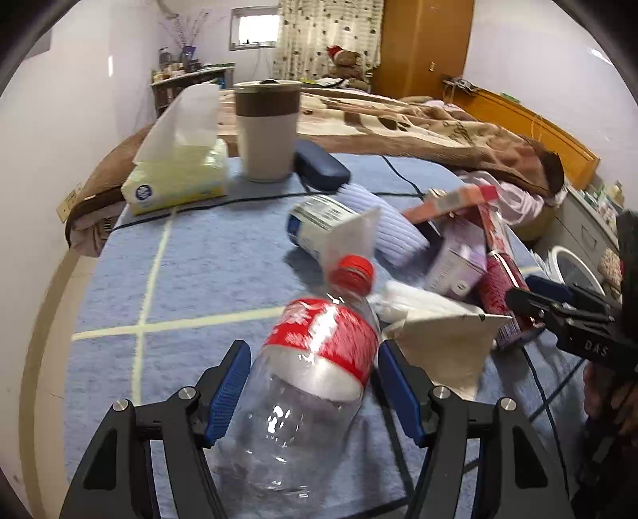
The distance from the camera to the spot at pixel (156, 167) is 22.0 centimeters.
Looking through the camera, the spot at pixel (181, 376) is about 13.9 centimeters away.
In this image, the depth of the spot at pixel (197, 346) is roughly 15.4 centimeters.
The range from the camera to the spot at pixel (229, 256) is 21.2 centimeters.
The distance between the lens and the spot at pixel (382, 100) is 114.9 centimeters.
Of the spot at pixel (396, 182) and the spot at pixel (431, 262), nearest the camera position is the spot at pixel (431, 262).
